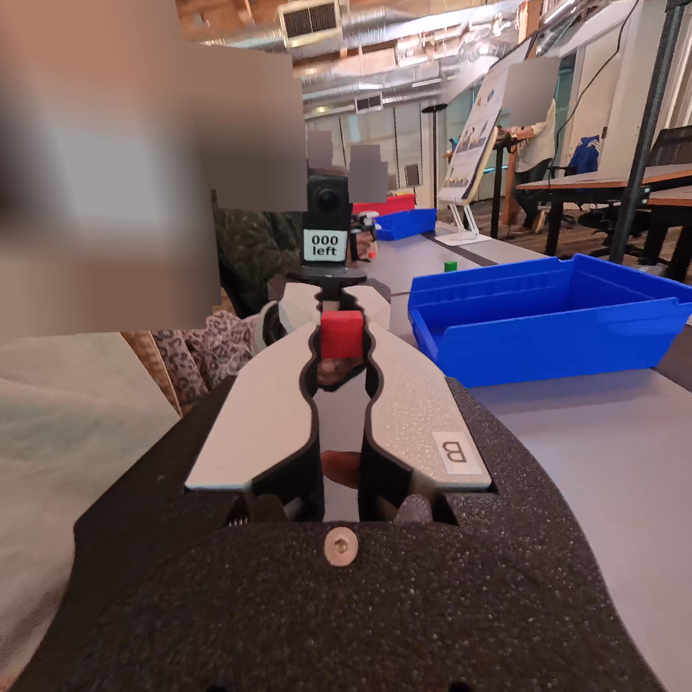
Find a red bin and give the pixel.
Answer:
(385, 204)

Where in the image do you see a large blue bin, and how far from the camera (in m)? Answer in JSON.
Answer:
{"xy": [543, 325], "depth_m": 0.333}

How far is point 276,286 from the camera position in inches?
8.39

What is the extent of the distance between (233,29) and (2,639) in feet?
17.45

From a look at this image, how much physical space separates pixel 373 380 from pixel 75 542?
0.22 metres

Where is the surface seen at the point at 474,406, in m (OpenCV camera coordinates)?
(0.038, 0.018, 0.085)

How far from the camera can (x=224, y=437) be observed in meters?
0.07

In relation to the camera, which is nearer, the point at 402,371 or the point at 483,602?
the point at 483,602

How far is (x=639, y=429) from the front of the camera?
0.30 m

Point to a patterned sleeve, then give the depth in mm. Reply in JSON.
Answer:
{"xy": [202, 348], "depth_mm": 377}

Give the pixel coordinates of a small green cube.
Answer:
(450, 265)

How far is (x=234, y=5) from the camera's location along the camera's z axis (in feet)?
11.41

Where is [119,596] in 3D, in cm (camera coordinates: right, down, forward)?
(-3.6, 4.0, 4.7)

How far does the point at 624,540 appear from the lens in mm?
219

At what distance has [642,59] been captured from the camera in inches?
151.86

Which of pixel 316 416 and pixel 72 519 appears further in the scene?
pixel 72 519

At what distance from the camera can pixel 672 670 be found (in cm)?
16.3

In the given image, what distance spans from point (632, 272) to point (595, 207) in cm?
383.6

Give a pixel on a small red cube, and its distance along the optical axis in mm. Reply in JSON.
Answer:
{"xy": [341, 335], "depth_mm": 141}

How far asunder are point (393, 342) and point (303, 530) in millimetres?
74

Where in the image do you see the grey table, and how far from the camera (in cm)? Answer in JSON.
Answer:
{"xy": [561, 430], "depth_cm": 31.3}

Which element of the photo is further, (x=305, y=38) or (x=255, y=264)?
(x=305, y=38)

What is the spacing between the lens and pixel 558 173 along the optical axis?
4.17 m
